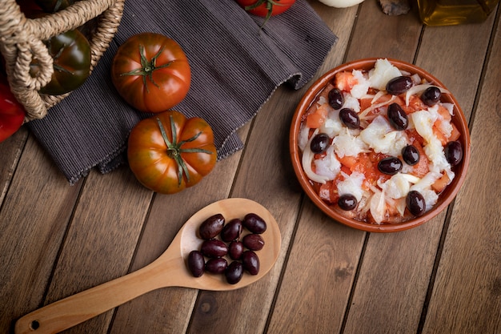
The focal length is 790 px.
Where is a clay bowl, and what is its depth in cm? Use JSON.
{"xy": [334, 208], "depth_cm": 72.7}
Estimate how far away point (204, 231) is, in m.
0.73
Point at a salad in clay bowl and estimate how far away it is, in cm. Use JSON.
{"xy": [379, 145], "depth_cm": 72.2}
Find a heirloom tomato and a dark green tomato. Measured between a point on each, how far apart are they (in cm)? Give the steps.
Heirloom tomato: pixel (171, 151), depth ≈ 69.7 cm
Dark green tomato: pixel (66, 62), depth ≈ 67.3 cm
Offset in the image plane ≈ 11.5 cm
Depth offset = 69.7 − 67.3 = 2.4 cm
Straight-line distance = √(offset in the image plane² + depth offset²) = √(11.5² + 2.4²) = 11.7 cm
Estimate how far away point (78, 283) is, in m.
0.74
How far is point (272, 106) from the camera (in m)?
0.77
